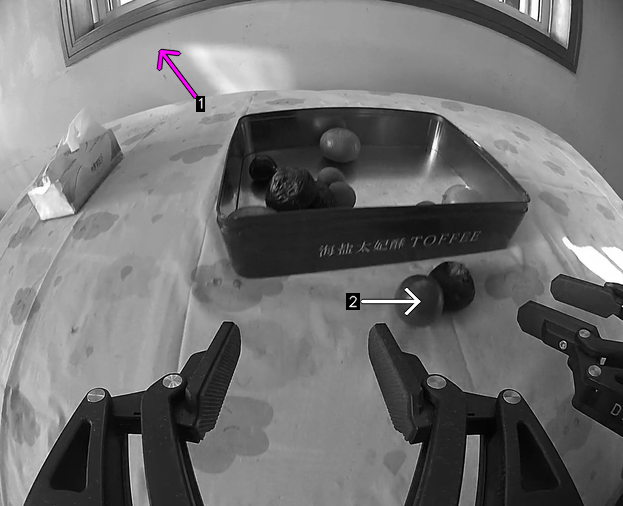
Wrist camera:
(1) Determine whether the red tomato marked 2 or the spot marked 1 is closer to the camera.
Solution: red tomato marked 2
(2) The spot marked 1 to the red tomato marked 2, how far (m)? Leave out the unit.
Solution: 0.755
